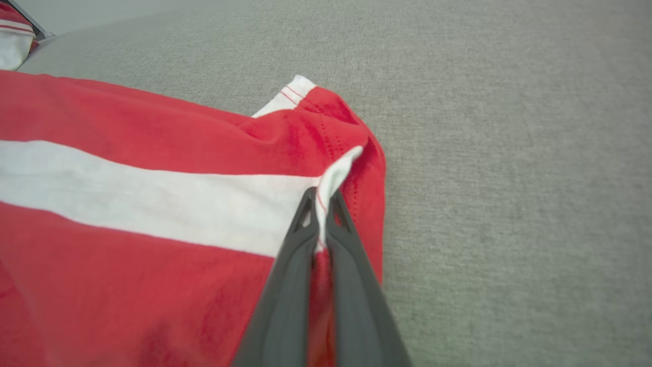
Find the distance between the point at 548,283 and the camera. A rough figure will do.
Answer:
9 centimetres
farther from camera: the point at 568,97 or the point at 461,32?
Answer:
the point at 461,32
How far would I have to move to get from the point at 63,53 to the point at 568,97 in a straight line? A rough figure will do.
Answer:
52 centimetres
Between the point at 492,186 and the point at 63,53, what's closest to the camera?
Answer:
the point at 492,186
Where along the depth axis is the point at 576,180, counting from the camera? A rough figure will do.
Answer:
11 centimetres
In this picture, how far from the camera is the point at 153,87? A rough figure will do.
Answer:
20 centimetres
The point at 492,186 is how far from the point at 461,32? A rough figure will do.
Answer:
13 centimetres
